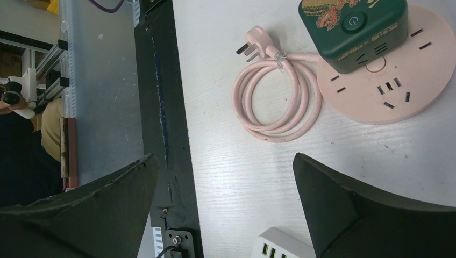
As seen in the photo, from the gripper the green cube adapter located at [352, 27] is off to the right.
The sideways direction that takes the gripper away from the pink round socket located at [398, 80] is left.
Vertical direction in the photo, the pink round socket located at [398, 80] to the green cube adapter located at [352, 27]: up.
